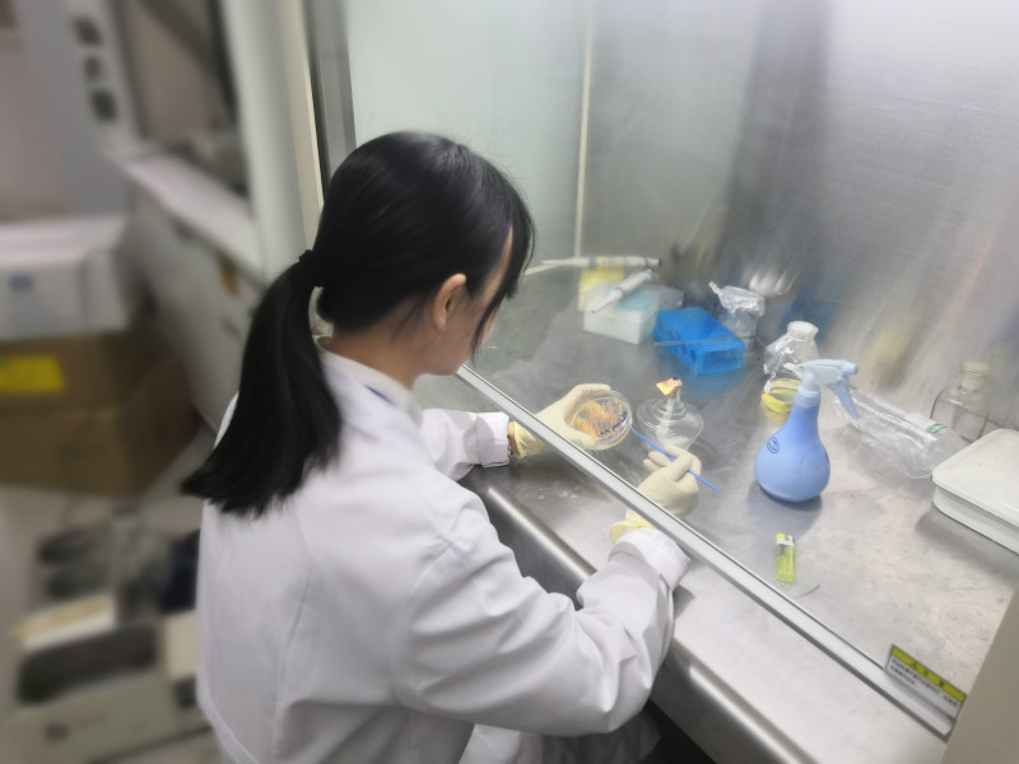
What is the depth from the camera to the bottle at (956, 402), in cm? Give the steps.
Edge pixels: (969, 361), (968, 442)
Actual size across the view ~ 13.3 cm
Size in pixels = sqrt((969 - 968)**2 + (442 - 361)**2) = 81 px
Focal length ~ 800 px
Depth = focal length * actual size / size in pixels = 800 * 13.3 / 81 = 131.4 cm
